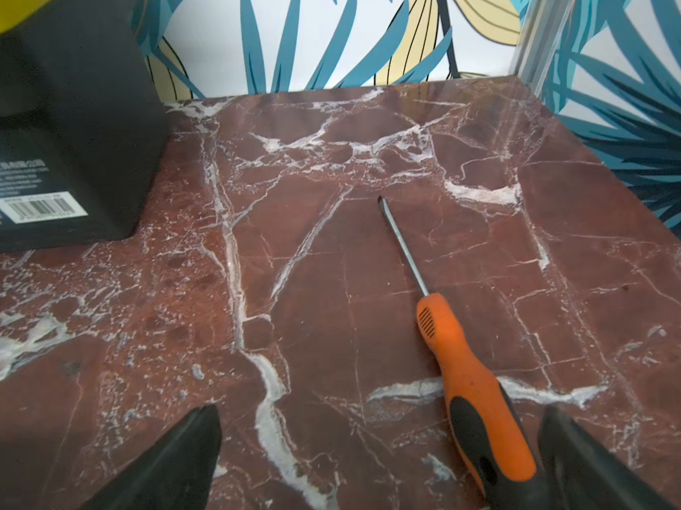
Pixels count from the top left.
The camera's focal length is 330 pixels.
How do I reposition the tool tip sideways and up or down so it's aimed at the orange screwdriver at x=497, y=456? right by 2.0 inches, then down by 1.9 inches
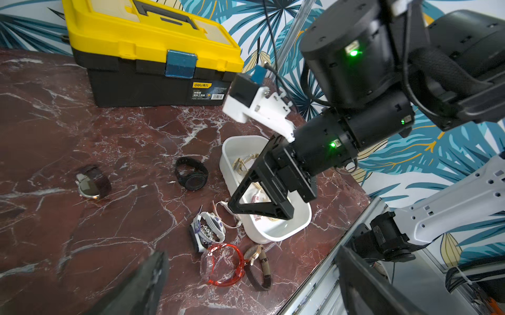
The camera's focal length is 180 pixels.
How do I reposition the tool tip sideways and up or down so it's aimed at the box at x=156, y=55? left by 7.7 inches, then up by 3.9 inches
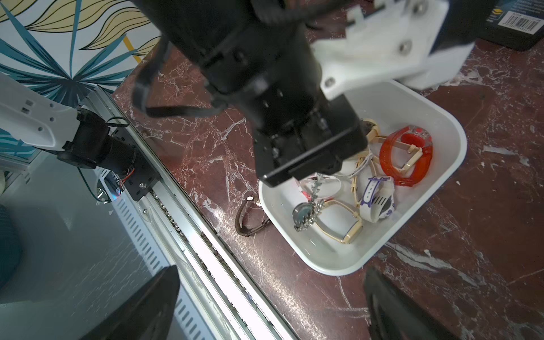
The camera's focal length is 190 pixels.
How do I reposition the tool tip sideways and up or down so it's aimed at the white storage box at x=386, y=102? right by 7.0 inches, then up by 1.6 inches
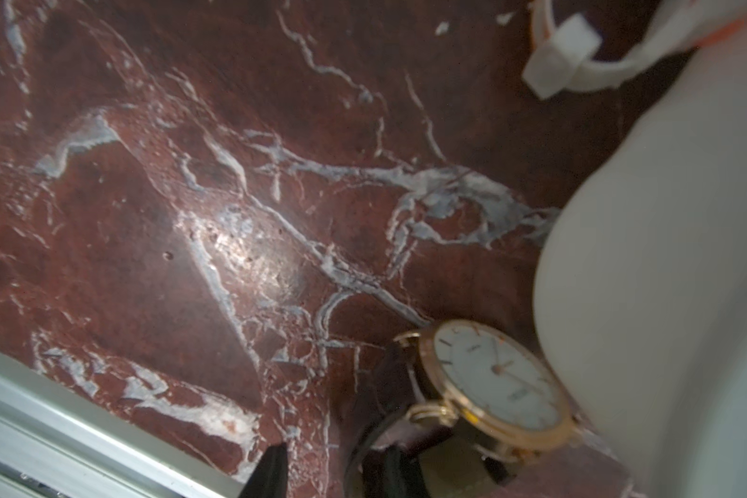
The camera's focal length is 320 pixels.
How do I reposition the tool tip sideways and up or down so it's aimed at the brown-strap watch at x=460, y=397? right by 1.2 inches, then up by 1.2 inches
